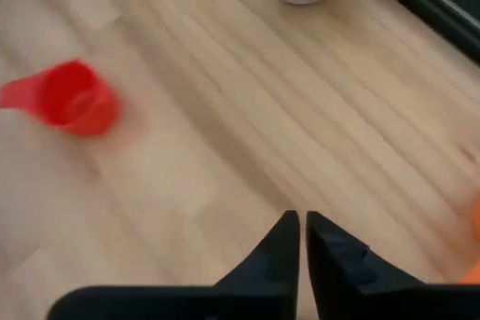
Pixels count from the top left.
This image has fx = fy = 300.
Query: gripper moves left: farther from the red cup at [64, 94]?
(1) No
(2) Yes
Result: (1)
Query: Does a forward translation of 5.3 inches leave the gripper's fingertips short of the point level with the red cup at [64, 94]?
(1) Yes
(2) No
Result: (1)
